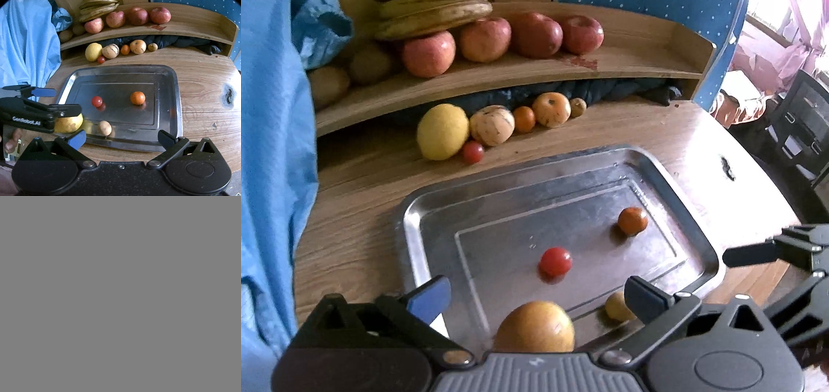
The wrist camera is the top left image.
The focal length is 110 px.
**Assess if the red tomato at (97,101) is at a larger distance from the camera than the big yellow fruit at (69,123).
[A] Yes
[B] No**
A

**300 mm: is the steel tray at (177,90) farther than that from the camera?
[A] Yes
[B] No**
B

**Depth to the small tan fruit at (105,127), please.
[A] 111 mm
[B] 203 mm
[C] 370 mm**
B

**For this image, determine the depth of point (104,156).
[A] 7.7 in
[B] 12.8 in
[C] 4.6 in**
A

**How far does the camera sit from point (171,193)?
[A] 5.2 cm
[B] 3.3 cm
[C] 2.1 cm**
B

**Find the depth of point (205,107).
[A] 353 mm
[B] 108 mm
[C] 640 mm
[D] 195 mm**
D

